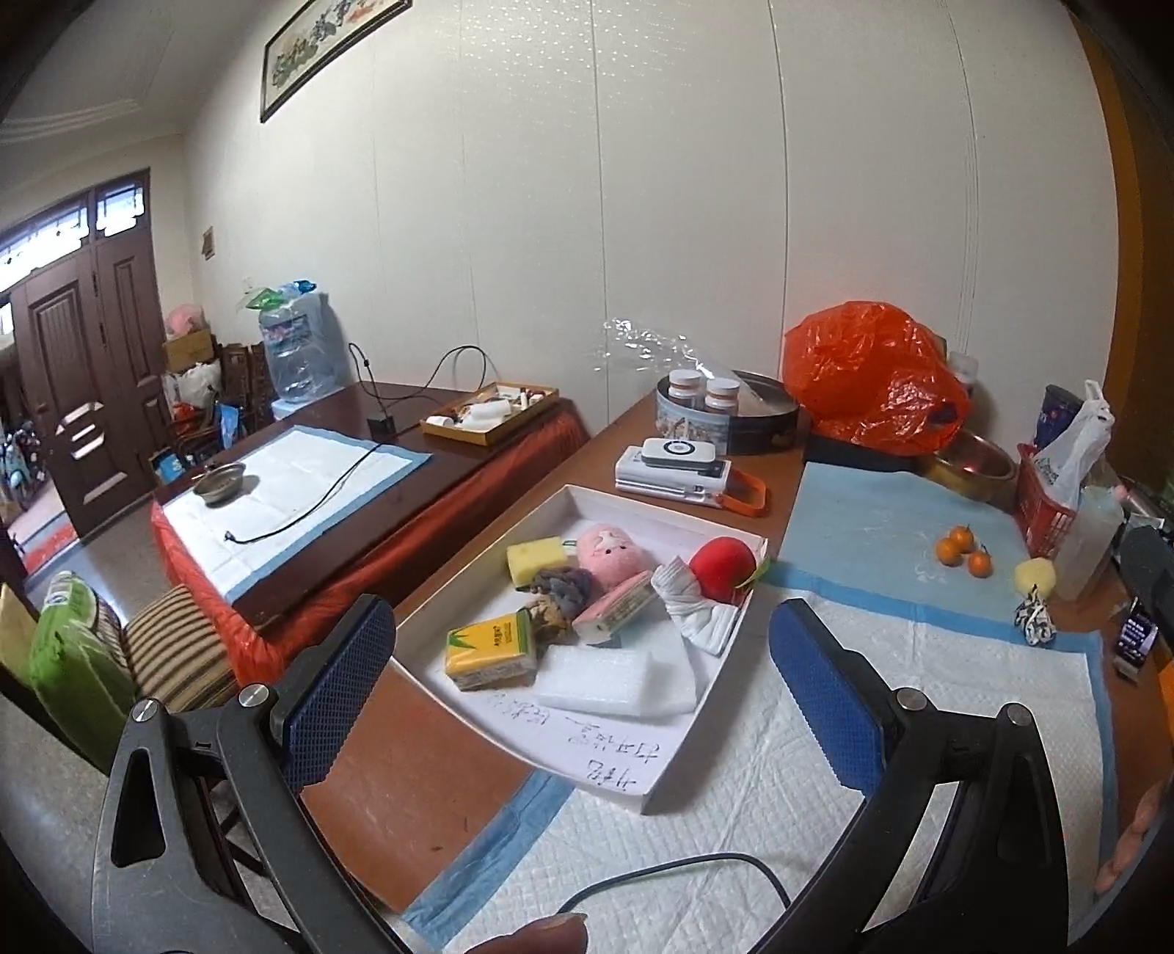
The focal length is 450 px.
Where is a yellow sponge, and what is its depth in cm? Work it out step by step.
Position in the image: (538, 560)
Opposite edges: (508, 569), (565, 545)
Size in pixels = √((565 − 508)² + (569 − 545)²) = 62 px
Physical size ≈ 6.4 cm
Distance from the camera = focal length × physical size / size in pixels = 450 × 6.4 / 62 = 46.5 cm
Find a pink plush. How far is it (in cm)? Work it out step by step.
Position in the image: (610, 552)
Opposite edges: (589, 572), (631, 540)
Size in pixels = √((631 − 589)² + (572 − 540)²) = 53 px
Physical size ≈ 5.4 cm
Distance from the camera = focal length × physical size / size in pixels = 450 × 5.4 / 53 = 45.8 cm
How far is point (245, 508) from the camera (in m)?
0.735
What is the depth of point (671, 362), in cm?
82.3
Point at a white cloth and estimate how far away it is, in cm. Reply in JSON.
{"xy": [690, 606], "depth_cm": 36.6}
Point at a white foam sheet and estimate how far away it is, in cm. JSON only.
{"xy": [613, 683], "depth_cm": 31.4}
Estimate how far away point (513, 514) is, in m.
0.568
